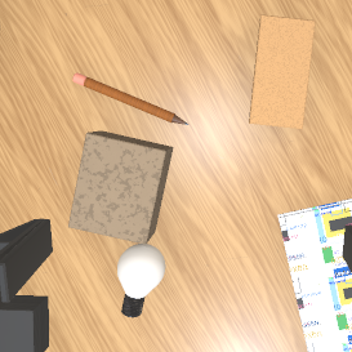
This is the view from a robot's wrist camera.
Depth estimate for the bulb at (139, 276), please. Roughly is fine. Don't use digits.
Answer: Three hundred thirty-one millimetres.
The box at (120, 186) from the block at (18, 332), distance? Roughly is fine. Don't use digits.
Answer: One hundred forty-nine millimetres.
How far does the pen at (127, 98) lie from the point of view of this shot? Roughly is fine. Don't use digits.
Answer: Three hundred forty-two millimetres.
